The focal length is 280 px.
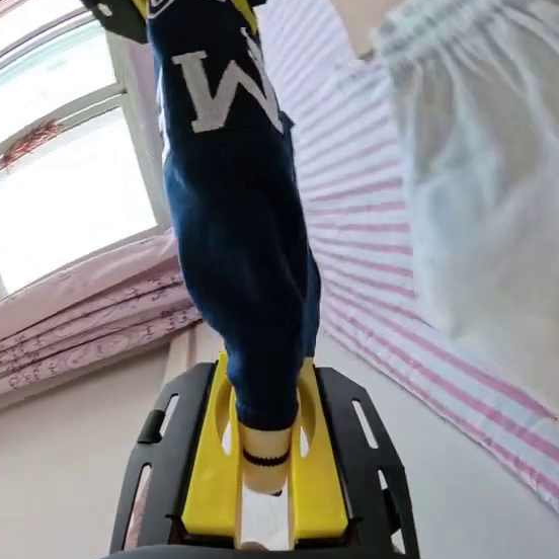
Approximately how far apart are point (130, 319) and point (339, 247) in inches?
51.90

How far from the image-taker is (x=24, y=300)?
1.328 m

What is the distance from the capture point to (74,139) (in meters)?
1.650

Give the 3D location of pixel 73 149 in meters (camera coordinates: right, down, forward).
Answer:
(-1.408, -1.037, 1.661)

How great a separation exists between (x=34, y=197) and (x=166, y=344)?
5.071 feet

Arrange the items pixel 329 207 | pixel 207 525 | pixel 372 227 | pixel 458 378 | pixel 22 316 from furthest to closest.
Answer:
pixel 22 316 > pixel 329 207 > pixel 372 227 > pixel 458 378 > pixel 207 525

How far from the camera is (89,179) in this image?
1706mm

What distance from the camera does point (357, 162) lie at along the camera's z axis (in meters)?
0.687

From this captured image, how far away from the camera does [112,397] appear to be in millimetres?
1140

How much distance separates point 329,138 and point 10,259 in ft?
7.489

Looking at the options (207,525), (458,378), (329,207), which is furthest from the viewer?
(329,207)

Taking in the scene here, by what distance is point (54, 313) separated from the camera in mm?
1388

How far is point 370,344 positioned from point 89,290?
149.0 centimetres

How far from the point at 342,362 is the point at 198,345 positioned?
31.30 inches

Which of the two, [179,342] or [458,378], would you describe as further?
[179,342]

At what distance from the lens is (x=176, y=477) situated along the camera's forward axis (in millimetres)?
60

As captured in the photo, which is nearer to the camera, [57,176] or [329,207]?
[329,207]

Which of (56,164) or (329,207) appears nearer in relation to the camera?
(329,207)

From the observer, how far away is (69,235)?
172.0cm

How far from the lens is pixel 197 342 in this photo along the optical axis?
135.5 cm

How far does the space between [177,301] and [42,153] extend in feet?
5.400

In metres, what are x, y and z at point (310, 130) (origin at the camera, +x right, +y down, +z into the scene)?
(0.098, -0.464, 0.843)

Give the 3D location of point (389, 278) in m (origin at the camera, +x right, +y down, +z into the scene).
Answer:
(0.257, -0.010, 0.655)
